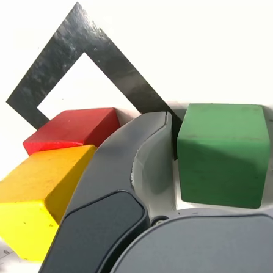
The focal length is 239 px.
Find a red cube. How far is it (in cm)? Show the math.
Pixel: (72, 127)
Endpoints: (31, 135), (119, 123)
Span in pixels = sqrt((119 - 31)^2 + (135 - 123)^2) = 89 px
Real span: about 5.1 cm
Depth = focal length * real span / span in pixels = 239 * 5.1 / 89 = 13.7 cm
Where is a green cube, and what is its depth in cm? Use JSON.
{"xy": [223, 154], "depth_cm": 10.6}
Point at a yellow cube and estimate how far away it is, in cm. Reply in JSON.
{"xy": [30, 194], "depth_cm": 9.2}
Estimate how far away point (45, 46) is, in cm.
14.0
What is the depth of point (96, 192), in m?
0.076
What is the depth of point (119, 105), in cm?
15.0
